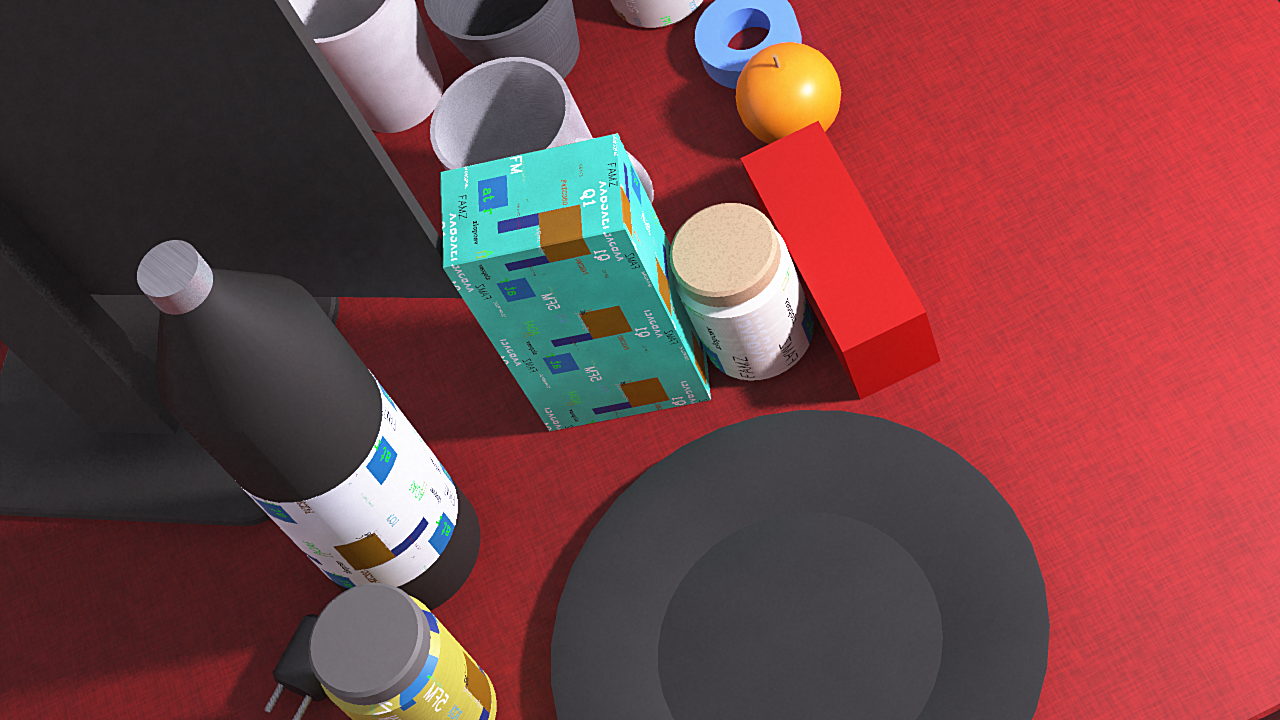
When pixel <427, 307> and the bottle seen at <305, 427> are compared by distance to the camera, the closer is the bottle seen at <305, 427>.
The distance between the camera and the block seen at <842, 260> comes out to 1193 mm.
The box seen at <573, 282> lies at roughly 1120 mm from the camera.
The distance from the camera to pixel <647, 312> is 1150 mm.
